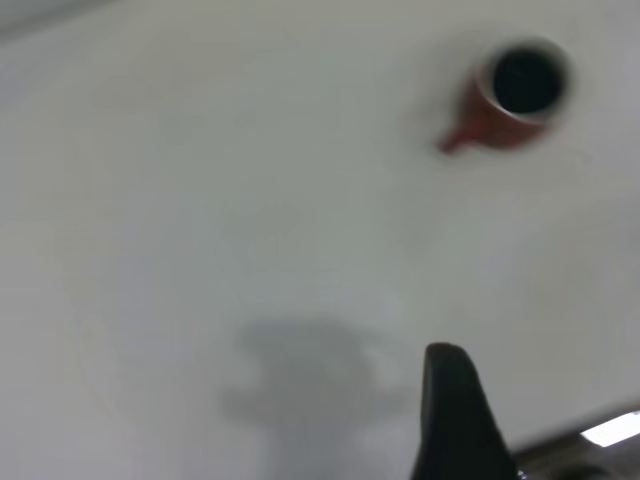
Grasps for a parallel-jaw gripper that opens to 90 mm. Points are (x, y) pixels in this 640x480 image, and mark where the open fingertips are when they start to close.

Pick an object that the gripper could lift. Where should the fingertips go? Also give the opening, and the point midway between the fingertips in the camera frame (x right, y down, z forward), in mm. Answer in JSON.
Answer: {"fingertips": [[468, 72], [556, 126]], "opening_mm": 90, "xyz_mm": [163, -130, 544]}

